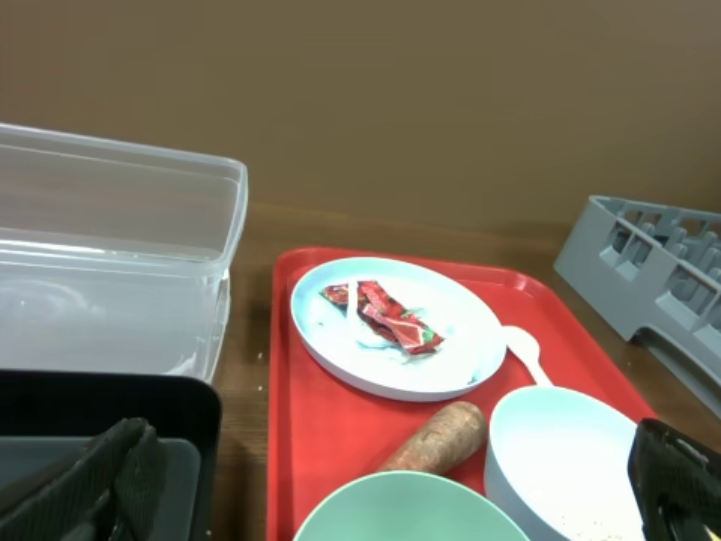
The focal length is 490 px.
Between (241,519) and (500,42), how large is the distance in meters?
0.535

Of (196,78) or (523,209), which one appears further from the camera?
(523,209)

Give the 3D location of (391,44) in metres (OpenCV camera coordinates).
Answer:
(0.034, -0.248, 0.532)

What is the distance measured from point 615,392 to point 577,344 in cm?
6.5

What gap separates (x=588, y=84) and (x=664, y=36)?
10.7cm

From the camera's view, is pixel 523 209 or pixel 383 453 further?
pixel 523 209

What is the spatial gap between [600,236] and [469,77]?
239 mm

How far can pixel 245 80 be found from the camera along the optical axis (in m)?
0.531

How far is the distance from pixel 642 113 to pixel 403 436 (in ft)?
1.810

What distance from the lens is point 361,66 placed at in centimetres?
54.0

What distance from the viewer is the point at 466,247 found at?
0.611m

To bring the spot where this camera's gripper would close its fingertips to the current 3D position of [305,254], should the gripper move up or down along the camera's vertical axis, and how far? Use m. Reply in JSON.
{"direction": "up", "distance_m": 0.050}

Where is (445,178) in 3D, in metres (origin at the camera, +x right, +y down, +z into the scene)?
(0.110, -0.119, 0.624)

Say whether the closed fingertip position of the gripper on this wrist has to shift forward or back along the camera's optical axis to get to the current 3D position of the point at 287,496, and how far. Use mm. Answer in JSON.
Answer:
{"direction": "forward", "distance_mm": 176}

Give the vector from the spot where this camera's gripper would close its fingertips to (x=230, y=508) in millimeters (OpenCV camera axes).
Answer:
(-74, 92, 166)

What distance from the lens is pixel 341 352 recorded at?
0.381 m

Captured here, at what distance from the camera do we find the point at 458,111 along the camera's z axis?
582 mm

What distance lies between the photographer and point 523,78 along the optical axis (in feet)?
1.878

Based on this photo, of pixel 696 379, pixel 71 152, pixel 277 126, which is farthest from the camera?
pixel 277 126

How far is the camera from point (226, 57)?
517 mm

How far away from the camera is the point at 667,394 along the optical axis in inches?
16.56

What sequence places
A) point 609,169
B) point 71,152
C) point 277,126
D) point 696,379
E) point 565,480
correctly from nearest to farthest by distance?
point 565,480 → point 71,152 → point 696,379 → point 277,126 → point 609,169

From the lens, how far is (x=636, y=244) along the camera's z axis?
48.8 centimetres

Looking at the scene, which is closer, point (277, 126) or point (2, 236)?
point (2, 236)

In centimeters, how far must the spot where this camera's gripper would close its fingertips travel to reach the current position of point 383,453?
23.1

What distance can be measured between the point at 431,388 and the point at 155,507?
28.3 cm

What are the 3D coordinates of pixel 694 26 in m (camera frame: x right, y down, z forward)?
(0.411, -0.300, 0.565)
